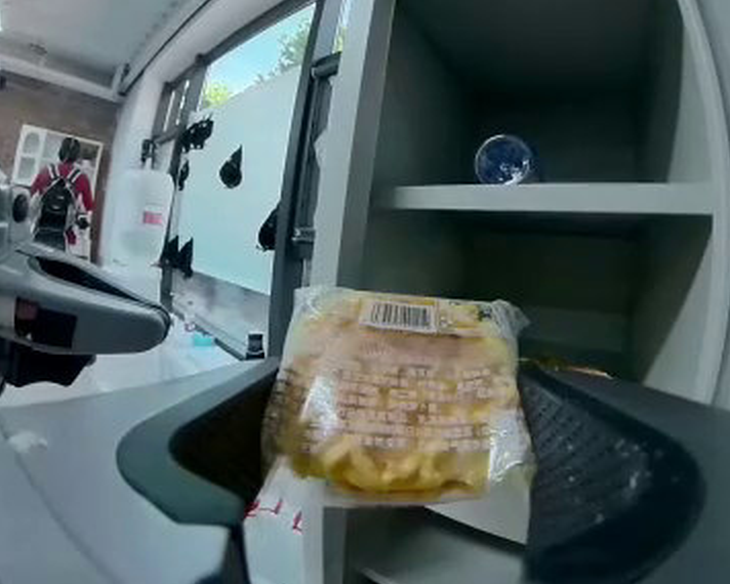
Give the depth of the spot at (x=273, y=46) relative to the camera. I need it in centimetres. Leave out the unit.

152.7

For this image, determine the depth of the spot at (x=638, y=230). I need it in centimetres. Leave out the unit.

36.4

Where along the depth axis is the spot at (x=179, y=324), counting from the camera in centimetres? Leave out the unit.

195.9

